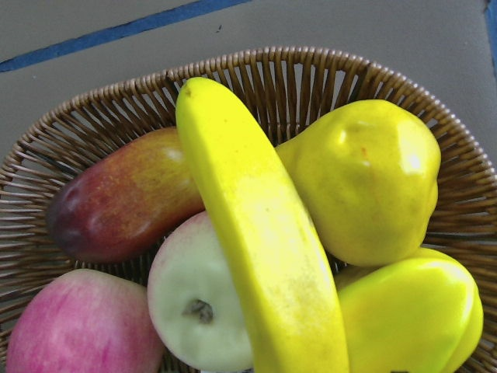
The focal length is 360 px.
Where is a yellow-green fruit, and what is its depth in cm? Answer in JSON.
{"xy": [363, 166], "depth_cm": 13.9}
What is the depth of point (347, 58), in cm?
17.8
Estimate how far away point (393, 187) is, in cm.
13.8
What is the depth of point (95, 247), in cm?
19.6
